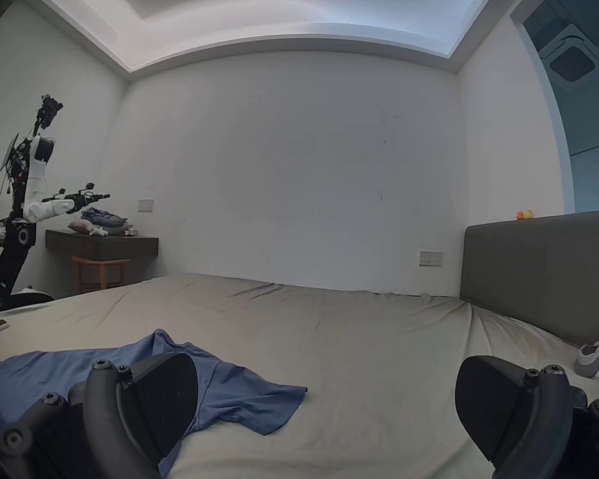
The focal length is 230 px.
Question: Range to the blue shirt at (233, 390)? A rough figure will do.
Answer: 40 cm

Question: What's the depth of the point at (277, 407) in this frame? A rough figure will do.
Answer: 36 cm

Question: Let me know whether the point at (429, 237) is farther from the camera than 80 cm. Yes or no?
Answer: Yes

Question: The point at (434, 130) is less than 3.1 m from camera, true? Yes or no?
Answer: Yes

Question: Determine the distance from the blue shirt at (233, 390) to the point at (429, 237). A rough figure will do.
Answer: 144 cm

